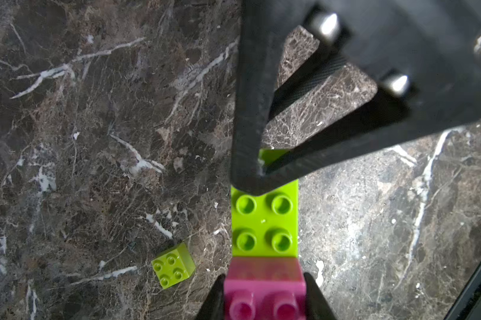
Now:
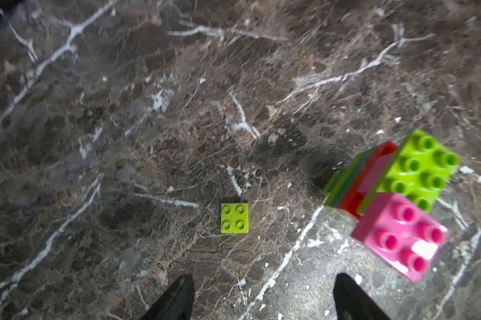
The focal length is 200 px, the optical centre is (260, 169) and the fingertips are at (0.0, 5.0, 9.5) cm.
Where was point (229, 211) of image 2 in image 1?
[160, 267]
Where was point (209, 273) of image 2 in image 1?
out of view
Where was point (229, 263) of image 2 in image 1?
[191, 306]
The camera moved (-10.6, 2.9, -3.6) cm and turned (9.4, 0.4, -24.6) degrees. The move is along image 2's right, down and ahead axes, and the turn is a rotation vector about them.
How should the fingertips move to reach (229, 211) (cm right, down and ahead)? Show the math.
Same point in image 1: (160, 267)
Lens distortion: small
Corrected for the turn = (160, 267) rotated by (-9.4, -0.4, 24.6) degrees = (108, 253)
Parallax in x = 108 - 229 = -121 px
Pixels from centre = 108 - 260 = -152 px
Depth = (focal length · move right - pixels from centre · move ahead) / parallax = (200 · (-10.6) - (-152) · (-3.6)) / (-121) = (-2120 - 547.2) / (-121) = -2667.2 / (-121) = 22.0 cm
Right of the camera ≈ -3.4 cm
Down from the camera ≈ 4.4 cm
Offset = (right, down, depth) - fingertips = (-3.4, 4.4, 22.0) - (0.0, 5.0, 9.5) = (-3.4, -0.6, 12.5) cm
If I closed now, would that point be between the fingertips? no
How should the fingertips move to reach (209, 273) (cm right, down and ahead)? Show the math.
Same point in image 1: out of view, so can't triangulate
Depth ≈ 24.1 cm
Right of the camera ≈ -6.1 cm
Down from the camera ≈ 11.8 cm
Offset = (right, down, depth) - fingertips = (-6.1, 11.8, 24.1) - (0.0, 5.0, 9.5) = (-6.1, 6.8, 14.6) cm
If I closed now, would that point be between the fingertips? no
